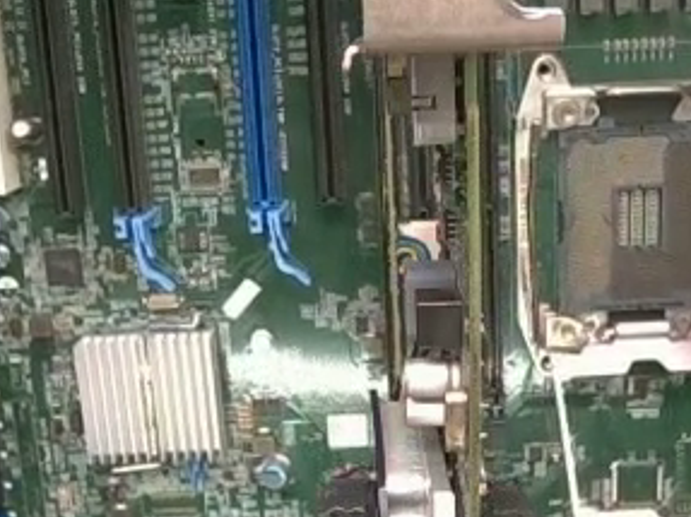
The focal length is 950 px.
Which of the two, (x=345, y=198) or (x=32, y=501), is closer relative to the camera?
(x=345, y=198)

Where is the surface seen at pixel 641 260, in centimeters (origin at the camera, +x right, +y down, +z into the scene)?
(9.4, 0.1, 29.8)

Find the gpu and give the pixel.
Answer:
(422, 239)

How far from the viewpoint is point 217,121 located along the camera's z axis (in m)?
0.292

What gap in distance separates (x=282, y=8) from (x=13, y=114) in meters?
0.089

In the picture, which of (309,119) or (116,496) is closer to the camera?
(309,119)

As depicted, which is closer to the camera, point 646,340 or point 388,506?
point 388,506

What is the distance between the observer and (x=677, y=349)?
11.70 inches

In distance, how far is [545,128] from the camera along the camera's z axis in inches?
11.30

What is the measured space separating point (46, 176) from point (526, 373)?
16.5 centimetres

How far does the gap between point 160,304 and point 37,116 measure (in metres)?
0.070

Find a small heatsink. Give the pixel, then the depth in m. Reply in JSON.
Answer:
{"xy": [148, 393], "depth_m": 0.308}

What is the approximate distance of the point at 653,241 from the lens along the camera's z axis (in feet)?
0.975

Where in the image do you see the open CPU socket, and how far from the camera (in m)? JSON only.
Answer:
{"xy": [636, 215], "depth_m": 0.295}

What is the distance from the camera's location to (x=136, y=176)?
0.948 feet

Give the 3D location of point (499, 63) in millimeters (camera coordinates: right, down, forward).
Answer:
(47, -59, 285)

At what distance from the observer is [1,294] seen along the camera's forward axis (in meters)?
0.307

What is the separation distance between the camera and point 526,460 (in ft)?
1.043

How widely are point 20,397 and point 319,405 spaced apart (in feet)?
0.323

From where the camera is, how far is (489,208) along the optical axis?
294 millimetres
